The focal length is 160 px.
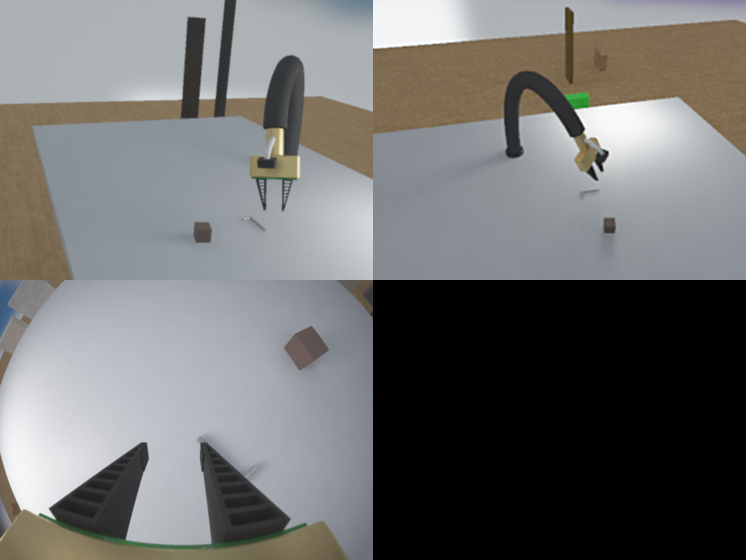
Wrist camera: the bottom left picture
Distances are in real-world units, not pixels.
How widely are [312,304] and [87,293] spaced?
509 millimetres

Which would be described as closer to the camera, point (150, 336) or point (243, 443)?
point (243, 443)

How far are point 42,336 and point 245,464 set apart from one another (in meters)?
0.588

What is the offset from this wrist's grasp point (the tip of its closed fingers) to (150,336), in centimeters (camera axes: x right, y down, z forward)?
(-4.5, -15.4, 8.4)

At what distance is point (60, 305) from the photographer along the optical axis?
28.3 cm

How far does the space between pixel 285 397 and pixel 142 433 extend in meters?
0.197

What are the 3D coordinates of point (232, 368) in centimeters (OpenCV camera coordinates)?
(6.0, -6.7, 19.3)

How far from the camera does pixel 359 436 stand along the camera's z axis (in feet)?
0.492

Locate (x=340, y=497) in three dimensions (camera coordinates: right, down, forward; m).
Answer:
(0.252, 0.126, 0.150)

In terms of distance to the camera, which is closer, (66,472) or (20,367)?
(66,472)

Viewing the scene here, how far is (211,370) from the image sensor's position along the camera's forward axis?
0.198 meters

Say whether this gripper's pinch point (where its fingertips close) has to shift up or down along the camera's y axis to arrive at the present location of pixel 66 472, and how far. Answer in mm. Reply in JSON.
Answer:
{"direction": "down", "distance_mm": 74}

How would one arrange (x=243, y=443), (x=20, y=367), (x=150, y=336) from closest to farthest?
(x=243, y=443) → (x=150, y=336) → (x=20, y=367)

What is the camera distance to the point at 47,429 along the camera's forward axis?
0.248 metres

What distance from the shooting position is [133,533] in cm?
20.3

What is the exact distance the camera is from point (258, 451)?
7.17 inches

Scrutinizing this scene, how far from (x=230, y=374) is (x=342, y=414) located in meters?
0.190

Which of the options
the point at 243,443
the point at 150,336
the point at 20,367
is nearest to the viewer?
the point at 243,443

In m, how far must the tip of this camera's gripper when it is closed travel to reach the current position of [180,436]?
0.067

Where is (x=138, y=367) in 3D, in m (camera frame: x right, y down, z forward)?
(-0.070, -0.076, 0.216)

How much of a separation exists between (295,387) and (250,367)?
0.225 feet

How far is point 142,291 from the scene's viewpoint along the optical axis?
22.8 centimetres

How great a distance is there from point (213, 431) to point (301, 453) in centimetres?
12.7

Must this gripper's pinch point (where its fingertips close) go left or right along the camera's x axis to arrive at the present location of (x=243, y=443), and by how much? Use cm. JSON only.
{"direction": "right", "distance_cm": 8.1}

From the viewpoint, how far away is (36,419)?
0.851 ft

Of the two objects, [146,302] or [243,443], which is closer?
[243,443]

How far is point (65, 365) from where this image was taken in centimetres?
24.8
